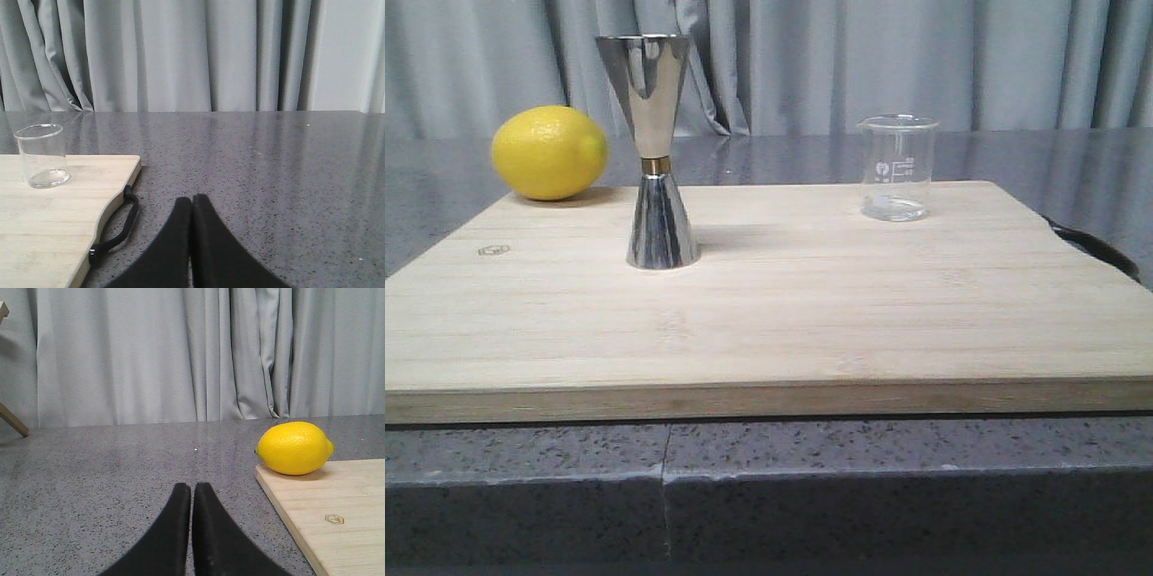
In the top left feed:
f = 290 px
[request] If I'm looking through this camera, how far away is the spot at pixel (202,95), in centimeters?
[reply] 71.6 centimeters
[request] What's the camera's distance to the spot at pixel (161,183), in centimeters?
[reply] 37.2 centimeters
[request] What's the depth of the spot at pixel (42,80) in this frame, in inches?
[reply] 28.3 inches
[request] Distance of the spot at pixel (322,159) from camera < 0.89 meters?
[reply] yes
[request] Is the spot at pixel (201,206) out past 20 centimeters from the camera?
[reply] no
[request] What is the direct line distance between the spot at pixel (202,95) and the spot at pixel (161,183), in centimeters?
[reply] 38.5 centimeters
